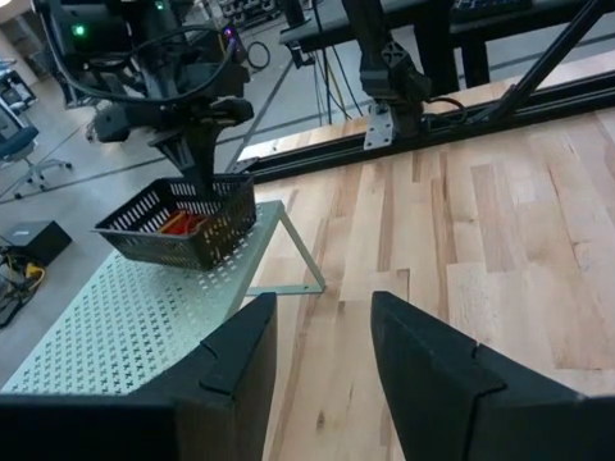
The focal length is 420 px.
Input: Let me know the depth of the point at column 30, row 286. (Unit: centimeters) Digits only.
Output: 288.9
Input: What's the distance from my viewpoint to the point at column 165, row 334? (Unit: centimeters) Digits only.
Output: 36.6
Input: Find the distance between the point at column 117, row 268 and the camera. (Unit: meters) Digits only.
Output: 0.487
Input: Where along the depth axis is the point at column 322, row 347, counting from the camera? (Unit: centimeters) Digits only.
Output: 48.9
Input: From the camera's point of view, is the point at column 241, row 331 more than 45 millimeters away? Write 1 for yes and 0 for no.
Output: 1
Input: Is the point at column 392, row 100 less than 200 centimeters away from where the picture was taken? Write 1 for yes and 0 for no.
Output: 1
